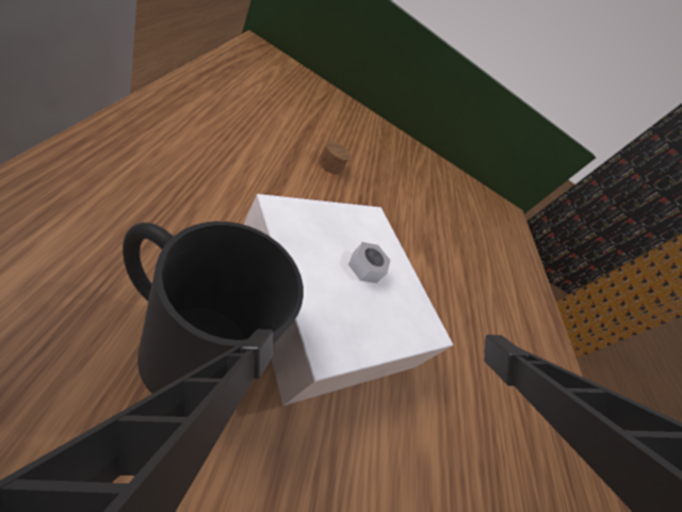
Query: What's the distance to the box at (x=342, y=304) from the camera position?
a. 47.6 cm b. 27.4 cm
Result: b. 27.4 cm
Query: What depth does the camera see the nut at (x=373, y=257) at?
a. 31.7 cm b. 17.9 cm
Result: a. 31.7 cm
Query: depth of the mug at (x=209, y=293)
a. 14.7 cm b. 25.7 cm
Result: b. 25.7 cm
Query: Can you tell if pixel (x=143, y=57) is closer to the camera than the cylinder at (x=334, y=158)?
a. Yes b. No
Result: b. No
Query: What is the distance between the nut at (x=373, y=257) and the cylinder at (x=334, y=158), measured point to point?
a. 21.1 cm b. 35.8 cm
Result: a. 21.1 cm
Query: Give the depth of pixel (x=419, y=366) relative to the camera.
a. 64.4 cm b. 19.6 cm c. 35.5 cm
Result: c. 35.5 cm
